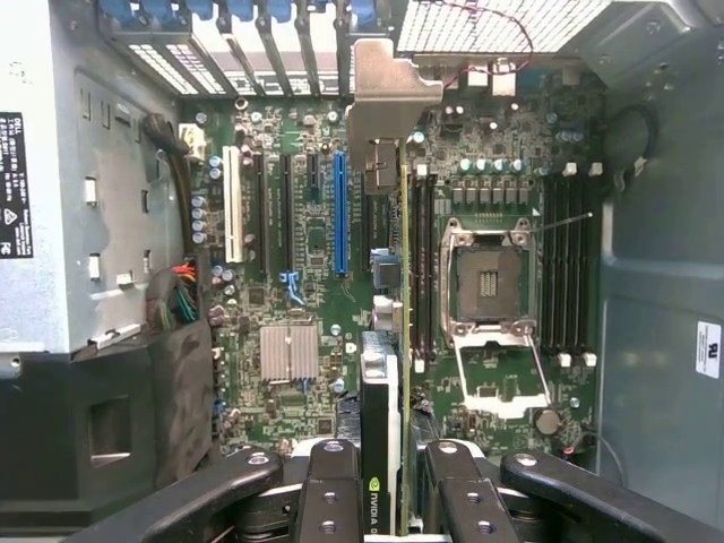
What's the depth to point x=537, y=232 (cm)? 34.9 cm
What's the depth to point x=466, y=463 (cm)? 9.9 cm
What's the depth to point x=317, y=89 (cm)? 32.3 cm
What's the depth to point x=301, y=351 (cm)? 34.8 cm
